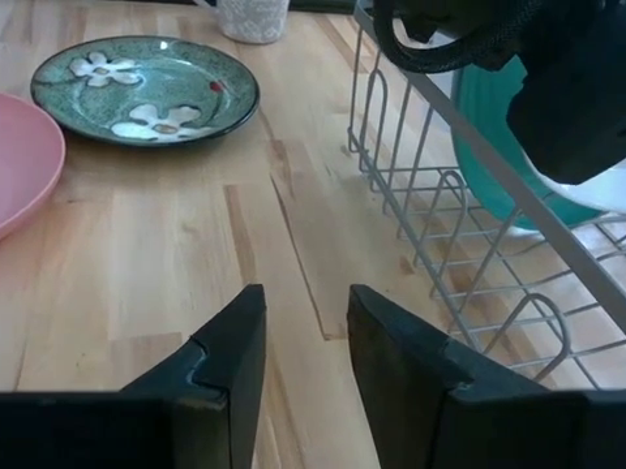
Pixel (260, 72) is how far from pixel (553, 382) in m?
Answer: ~0.428 m
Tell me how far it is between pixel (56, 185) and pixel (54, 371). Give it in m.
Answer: ~0.160 m
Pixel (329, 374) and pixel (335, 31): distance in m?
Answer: ~0.549 m
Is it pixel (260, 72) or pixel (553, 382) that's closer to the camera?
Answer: pixel (553, 382)
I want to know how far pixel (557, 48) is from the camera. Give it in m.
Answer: ~0.185 m
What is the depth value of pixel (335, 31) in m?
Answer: ~0.642 m
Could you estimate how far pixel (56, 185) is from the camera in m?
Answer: ~0.318 m
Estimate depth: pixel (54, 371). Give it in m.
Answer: ~0.221 m
